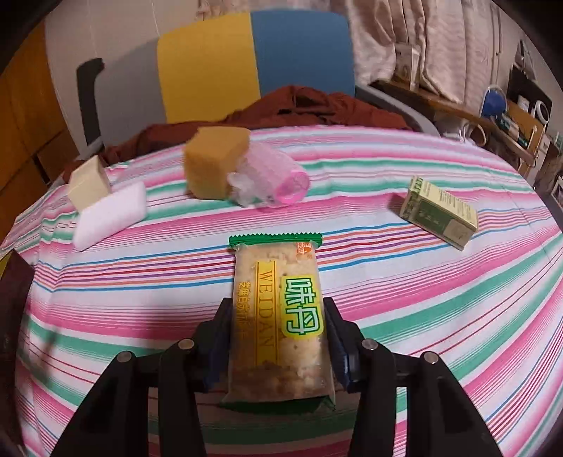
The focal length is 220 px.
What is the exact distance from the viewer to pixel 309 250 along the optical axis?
13.7 cm

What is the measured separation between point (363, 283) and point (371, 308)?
19 millimetres

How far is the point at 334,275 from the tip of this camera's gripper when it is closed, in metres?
0.04

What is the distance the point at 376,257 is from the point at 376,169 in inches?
4.97

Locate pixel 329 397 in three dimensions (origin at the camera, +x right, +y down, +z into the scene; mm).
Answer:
(24, 69, 78)

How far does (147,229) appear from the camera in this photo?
183 millimetres

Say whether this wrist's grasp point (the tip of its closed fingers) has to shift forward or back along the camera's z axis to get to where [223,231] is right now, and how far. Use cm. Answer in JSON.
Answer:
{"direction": "forward", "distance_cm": 4.5}

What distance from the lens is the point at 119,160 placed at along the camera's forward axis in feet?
1.10

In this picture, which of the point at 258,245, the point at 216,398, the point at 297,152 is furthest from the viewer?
the point at 297,152

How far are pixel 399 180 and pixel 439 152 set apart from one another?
0.535 feet

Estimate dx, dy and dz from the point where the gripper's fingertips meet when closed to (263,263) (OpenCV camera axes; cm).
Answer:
(-0.9, -2.5, 0.2)

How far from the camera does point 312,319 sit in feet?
0.34

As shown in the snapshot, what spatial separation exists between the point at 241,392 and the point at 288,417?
3.4 cm

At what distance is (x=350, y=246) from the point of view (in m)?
0.16

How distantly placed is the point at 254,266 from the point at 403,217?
5.48 inches

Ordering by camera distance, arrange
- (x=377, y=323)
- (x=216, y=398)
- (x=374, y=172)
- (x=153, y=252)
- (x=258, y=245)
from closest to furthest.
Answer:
1. (x=216, y=398)
2. (x=377, y=323)
3. (x=258, y=245)
4. (x=153, y=252)
5. (x=374, y=172)

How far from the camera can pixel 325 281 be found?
14.0 centimetres

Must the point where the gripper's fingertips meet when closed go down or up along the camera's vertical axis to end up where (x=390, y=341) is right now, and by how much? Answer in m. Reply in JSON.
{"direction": "down", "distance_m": 0.022}

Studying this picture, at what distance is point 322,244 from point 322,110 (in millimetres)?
427

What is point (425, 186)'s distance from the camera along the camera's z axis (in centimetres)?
15.4

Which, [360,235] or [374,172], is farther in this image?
[374,172]

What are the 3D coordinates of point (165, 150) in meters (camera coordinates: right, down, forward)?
(-0.184, -0.157, 0.301)

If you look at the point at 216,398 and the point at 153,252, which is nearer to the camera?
the point at 216,398

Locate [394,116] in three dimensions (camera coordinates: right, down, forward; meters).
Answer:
(0.292, -0.319, 0.405)

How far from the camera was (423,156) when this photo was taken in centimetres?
24.3

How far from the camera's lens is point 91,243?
0.17 m

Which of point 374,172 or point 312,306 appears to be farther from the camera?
point 374,172
